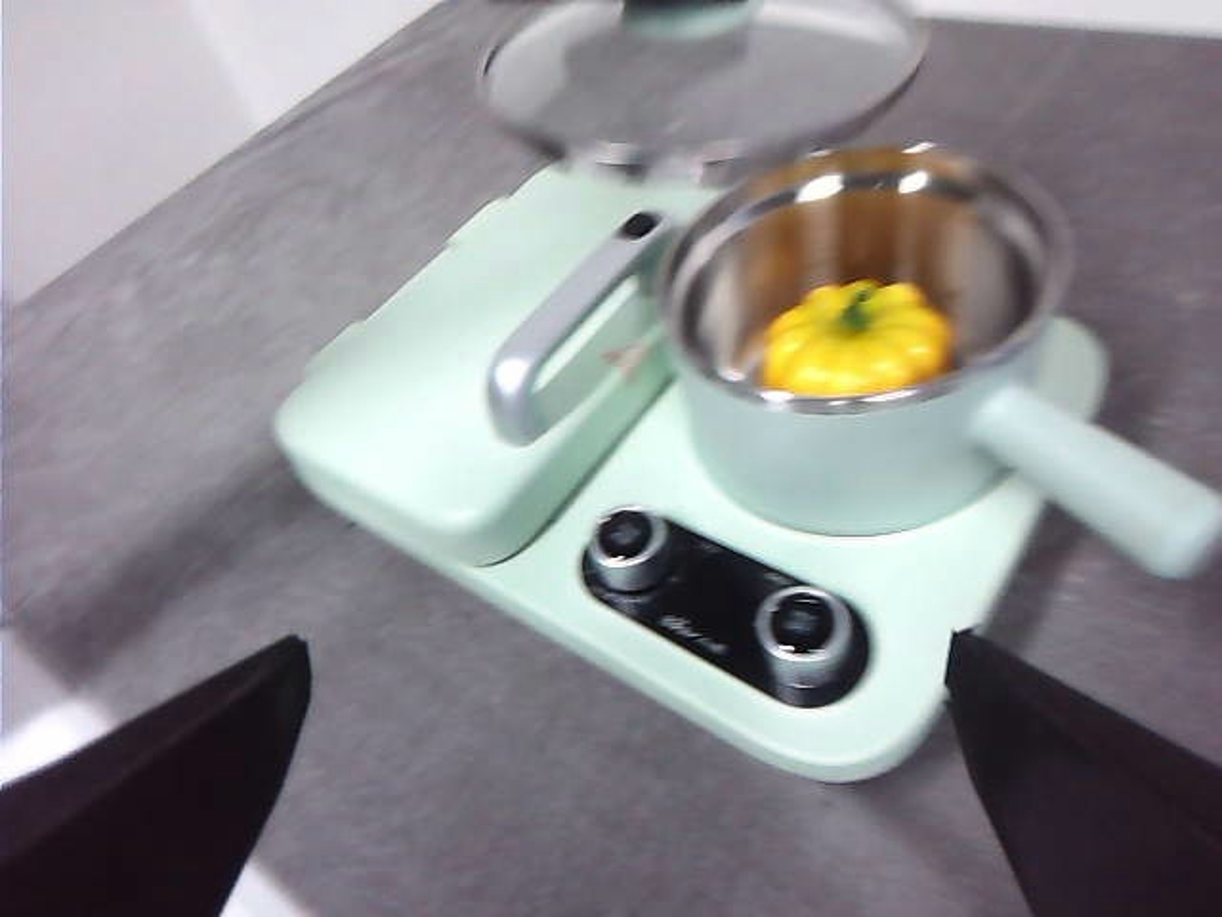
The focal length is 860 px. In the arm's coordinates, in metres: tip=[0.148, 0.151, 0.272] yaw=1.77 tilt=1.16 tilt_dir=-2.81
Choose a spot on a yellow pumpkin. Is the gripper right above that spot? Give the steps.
Yellow pumpkin: at (858, 339)
Where the gripper would land: below the picture
Gap right in the picture ≈ 0.061 m
Gap up in the picture ≈ 0.225 m
Picture right, in the arm's axes = (cos(yaw), sin(yaw)) = (cos(1.77), sin(1.77)) = (-0.198, 0.980)
Picture up, in the arm's axes = (-sin(yaw), cos(yaw)) = (-0.980, -0.198)
Move = gap right × picture right + gap up × picture up = 0.061 × (-0.198, 0.980) + 0.225 × (-0.980, -0.198) = (-0.233, 0.015) m
New position = tip + move = (0.148, 0.151) + (-0.233, 0.015) = (-0.085, 0.166) m
Distance to move = √((-0.233)² + 0.015²) = 0.233 m
Lined up (within 0.02 m)? 0.233 ≥ 0.02, so no
